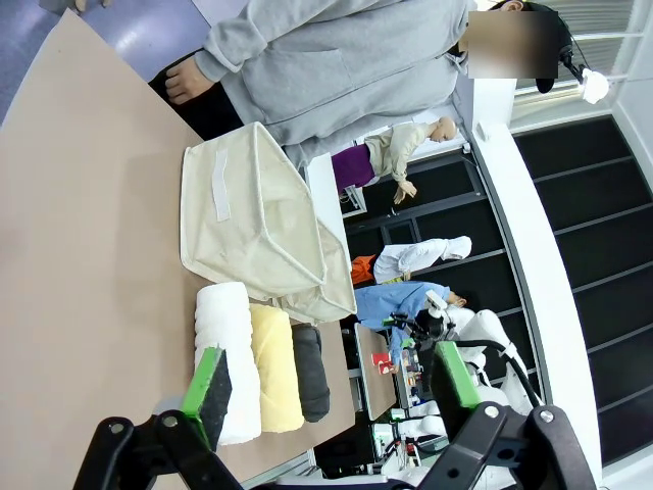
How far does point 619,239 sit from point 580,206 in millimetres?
595

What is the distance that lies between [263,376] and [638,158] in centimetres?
475.0

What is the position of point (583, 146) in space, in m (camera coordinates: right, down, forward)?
(3.001, -1.215, 3.467)

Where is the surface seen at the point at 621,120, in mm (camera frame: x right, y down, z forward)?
(3552, -1556, 3218)

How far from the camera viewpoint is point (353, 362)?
2225 millimetres

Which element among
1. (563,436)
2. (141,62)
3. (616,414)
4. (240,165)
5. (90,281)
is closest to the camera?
(563,436)

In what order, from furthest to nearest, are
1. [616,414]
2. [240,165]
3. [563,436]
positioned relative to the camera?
[616,414] > [240,165] > [563,436]

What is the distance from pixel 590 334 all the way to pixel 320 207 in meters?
3.26

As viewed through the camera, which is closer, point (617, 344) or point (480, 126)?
point (617, 344)

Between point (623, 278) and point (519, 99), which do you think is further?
point (519, 99)

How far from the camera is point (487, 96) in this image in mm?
3312

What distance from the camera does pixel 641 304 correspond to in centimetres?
285.3

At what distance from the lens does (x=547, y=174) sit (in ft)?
11.66

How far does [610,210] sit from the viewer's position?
320.0cm

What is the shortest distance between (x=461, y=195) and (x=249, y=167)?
3.79 m

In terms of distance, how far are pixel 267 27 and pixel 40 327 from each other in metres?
0.55

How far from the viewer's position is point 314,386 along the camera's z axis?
72.1 centimetres

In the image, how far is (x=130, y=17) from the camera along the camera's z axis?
140.9 cm

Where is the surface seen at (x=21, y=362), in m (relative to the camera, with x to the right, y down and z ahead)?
(-0.254, 0.094, 0.223)

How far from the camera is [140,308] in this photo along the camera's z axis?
0.40 metres

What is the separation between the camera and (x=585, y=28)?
2.34 meters

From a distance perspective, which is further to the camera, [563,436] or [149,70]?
[149,70]

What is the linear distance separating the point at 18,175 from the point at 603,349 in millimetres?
4238
